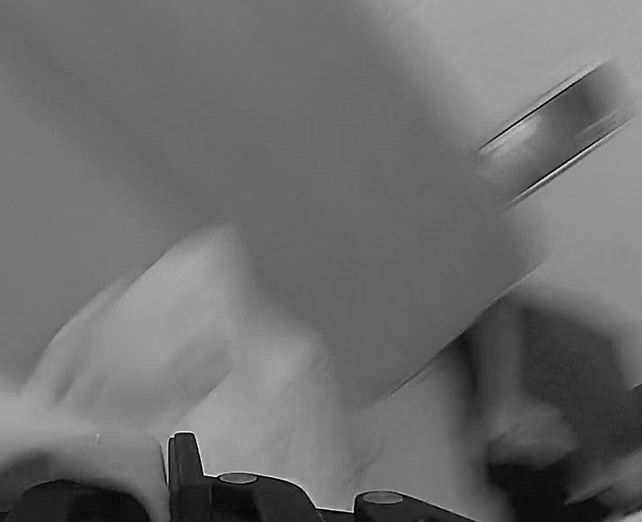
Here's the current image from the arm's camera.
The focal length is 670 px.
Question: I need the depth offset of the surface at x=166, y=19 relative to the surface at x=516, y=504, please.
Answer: -0.155 meters

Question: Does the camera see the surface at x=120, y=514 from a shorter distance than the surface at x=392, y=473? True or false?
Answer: True

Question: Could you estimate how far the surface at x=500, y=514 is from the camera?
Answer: 0.684 meters

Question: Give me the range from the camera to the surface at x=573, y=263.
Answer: 0.849 meters

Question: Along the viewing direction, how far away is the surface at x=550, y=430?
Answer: 0.707 meters

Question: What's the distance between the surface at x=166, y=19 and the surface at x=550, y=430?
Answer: 0.573 meters

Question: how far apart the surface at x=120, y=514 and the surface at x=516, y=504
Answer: 0.684 meters

